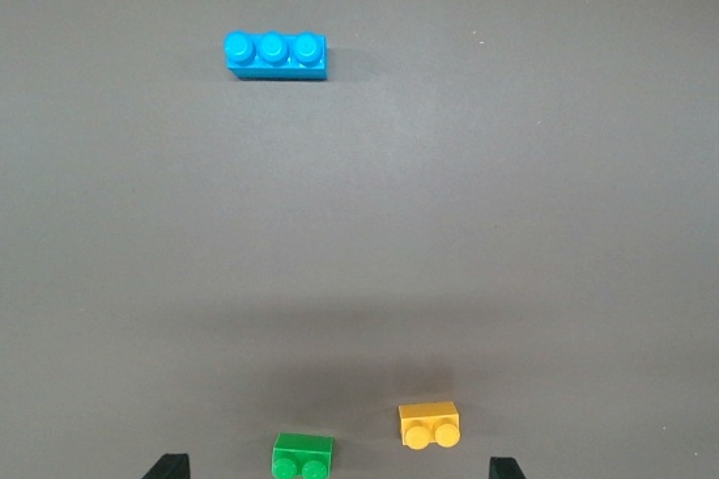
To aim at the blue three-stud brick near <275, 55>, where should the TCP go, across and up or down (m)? 0.083 m to the left, 0.241 m up
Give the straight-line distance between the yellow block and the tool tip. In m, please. about 0.395 m
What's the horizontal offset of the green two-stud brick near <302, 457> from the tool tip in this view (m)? 0.067 m to the left
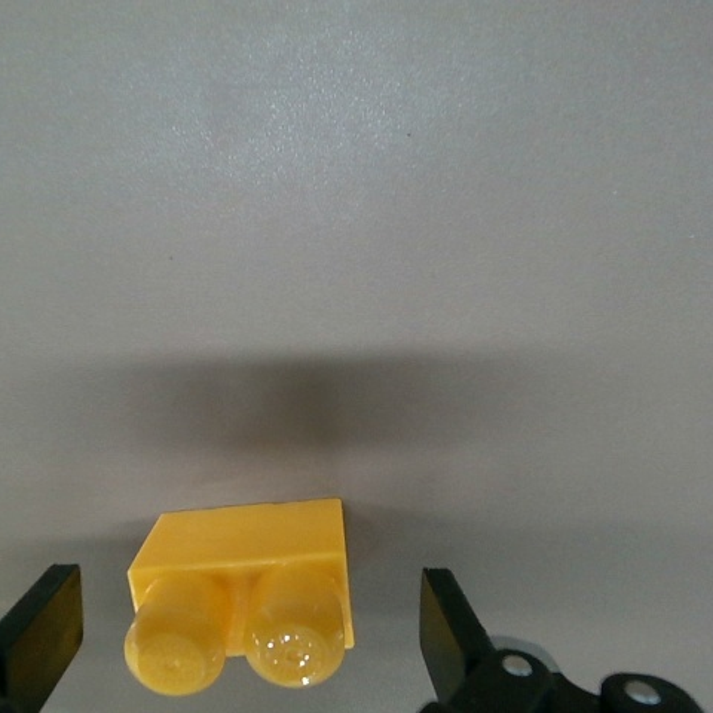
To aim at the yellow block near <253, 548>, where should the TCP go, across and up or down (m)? 0.001 m to the left, 0.007 m up
